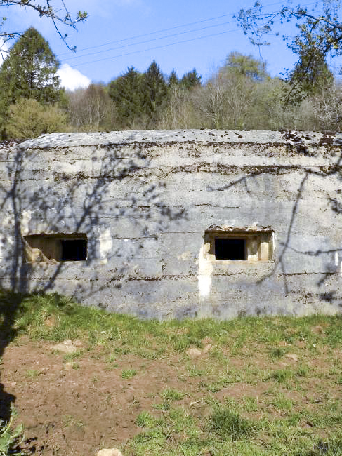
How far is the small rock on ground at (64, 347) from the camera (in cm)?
579.3
